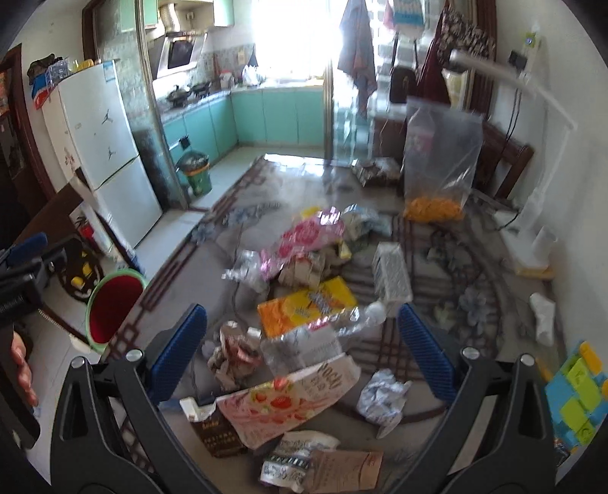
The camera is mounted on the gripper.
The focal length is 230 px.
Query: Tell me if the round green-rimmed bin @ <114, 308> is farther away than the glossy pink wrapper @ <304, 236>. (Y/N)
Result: Y
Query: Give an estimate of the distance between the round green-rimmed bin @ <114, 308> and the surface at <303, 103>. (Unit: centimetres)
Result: About 250.5cm, straight-line.
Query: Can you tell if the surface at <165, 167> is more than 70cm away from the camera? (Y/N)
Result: Y
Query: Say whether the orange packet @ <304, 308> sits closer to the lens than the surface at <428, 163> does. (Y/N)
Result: Y
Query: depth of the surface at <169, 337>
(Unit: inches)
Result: Estimated at 3.2in.
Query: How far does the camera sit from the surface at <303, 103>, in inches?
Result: Maybe 89.5in.
